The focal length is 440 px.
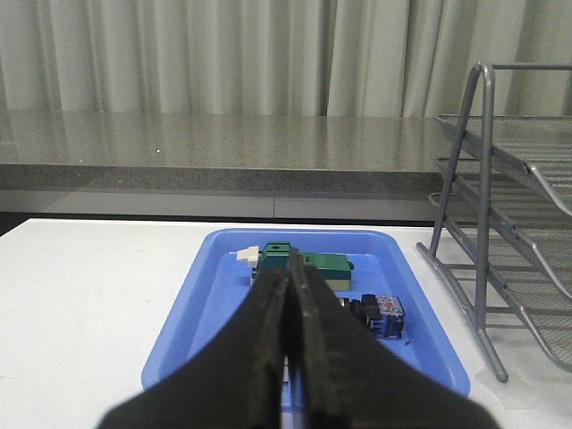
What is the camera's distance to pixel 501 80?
1.254 meters

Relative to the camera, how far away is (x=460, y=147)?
50.6 cm

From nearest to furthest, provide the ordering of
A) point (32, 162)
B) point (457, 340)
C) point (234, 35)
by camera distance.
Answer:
1. point (457, 340)
2. point (32, 162)
3. point (234, 35)

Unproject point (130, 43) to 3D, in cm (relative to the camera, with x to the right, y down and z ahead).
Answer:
(-44.4, -43.1, 125.9)

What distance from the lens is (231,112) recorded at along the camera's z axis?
1.312 meters

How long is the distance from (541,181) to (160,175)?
55.1 centimetres

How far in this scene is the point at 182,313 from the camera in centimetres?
43.7

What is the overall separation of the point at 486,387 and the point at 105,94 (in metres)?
1.256

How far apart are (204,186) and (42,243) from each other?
0.826 feet

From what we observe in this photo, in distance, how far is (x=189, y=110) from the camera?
1.324 m

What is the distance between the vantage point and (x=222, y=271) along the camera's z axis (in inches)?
22.54

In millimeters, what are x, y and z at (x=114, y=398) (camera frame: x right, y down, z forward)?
(-144, 170, 370)

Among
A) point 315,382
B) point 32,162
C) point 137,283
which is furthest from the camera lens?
point 32,162

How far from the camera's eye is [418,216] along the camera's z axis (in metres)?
0.737

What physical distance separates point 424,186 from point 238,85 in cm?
76.6

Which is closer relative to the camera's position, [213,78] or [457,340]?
[457,340]

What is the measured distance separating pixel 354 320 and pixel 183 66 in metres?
1.297

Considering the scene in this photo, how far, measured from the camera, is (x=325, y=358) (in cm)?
7.2

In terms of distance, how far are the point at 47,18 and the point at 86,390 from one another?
1.164 metres

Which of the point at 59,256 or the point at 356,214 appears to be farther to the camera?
the point at 356,214

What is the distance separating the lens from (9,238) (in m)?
0.674

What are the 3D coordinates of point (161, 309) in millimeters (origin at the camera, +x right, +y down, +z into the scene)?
(-141, 129, 494)

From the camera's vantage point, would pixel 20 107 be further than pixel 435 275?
Yes
